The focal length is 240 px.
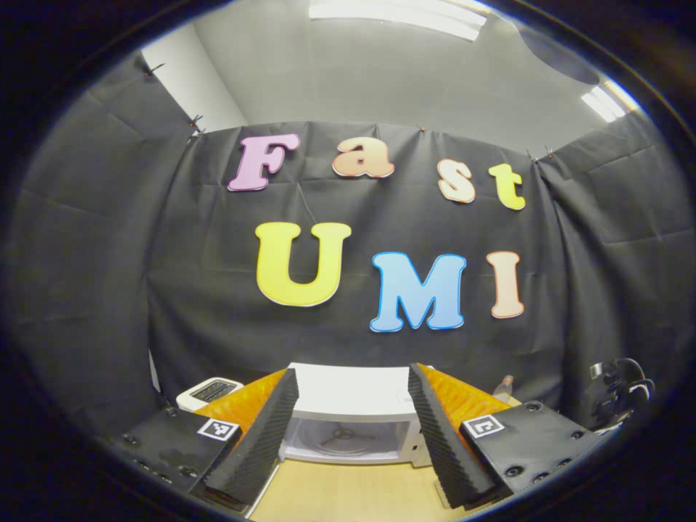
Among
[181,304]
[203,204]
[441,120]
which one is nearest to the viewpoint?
[181,304]

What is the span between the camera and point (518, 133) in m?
1.580

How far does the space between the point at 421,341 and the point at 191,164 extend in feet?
4.465

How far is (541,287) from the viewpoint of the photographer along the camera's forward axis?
757 millimetres

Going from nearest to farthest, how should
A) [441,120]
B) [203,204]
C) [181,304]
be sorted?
[181,304] → [203,204] → [441,120]

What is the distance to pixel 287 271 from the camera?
0.797m

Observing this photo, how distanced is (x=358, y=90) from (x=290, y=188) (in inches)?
65.71

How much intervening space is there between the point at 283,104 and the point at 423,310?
8.139 ft

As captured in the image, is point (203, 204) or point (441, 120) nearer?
point (203, 204)

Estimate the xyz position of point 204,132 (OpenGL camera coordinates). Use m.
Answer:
(-0.820, 0.844, -0.942)

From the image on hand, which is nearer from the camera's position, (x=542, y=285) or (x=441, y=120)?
(x=542, y=285)

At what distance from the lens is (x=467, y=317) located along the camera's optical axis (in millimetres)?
768

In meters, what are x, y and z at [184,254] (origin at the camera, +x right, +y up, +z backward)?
(-0.663, 0.033, -0.773)

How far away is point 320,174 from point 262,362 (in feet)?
2.819

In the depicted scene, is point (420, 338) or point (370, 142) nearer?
point (420, 338)

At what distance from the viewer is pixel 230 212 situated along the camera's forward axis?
33.31 inches

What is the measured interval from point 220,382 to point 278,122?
1272 millimetres

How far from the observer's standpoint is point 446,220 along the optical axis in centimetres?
85.9

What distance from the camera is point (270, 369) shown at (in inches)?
27.97

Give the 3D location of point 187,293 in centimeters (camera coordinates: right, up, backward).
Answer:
(-62.6, -13.9, -73.9)

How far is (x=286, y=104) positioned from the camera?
1811 mm

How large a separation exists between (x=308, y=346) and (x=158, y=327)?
2.165 ft

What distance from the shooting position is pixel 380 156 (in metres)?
0.893
